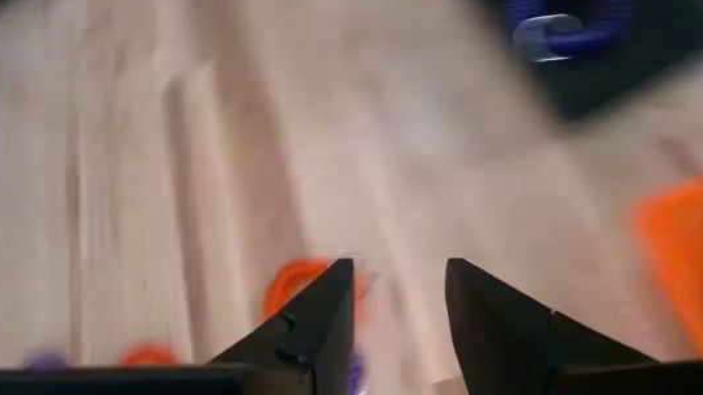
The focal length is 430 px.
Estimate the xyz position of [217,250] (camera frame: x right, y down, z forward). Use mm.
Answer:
(-82, 33, 262)

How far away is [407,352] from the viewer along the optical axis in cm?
20.1

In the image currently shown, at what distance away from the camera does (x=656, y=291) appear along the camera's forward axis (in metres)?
0.169

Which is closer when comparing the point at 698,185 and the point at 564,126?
the point at 698,185

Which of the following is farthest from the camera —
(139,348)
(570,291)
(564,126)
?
(139,348)

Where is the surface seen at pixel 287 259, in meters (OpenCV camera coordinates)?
(-0.036, 0.035, 0.241)

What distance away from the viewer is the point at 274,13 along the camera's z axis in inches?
12.01

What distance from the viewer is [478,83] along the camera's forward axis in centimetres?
22.7

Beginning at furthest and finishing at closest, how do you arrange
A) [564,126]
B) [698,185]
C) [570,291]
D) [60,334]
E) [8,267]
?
[8,267] → [60,334] → [564,126] → [570,291] → [698,185]

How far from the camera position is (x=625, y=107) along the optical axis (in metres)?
0.193

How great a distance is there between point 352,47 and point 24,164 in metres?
0.311

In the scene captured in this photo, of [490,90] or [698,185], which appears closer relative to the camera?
[698,185]

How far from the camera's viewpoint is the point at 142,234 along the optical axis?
0.956 feet

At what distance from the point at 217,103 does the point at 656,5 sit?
0.262 metres

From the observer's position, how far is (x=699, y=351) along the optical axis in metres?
0.157

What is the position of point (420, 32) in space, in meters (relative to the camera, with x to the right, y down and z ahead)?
(0.041, -0.098, 0.251)

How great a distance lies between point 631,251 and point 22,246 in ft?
1.355

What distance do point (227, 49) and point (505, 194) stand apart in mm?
226

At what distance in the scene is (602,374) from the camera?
46 mm

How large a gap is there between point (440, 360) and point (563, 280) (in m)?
0.066

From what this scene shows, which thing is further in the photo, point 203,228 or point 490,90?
point 203,228

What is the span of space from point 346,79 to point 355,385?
0.174 metres

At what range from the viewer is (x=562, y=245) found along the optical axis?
18.8cm
